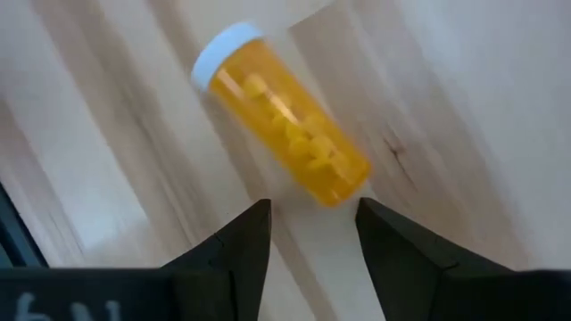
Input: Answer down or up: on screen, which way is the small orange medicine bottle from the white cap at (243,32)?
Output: down
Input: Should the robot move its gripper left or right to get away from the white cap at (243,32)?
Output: right
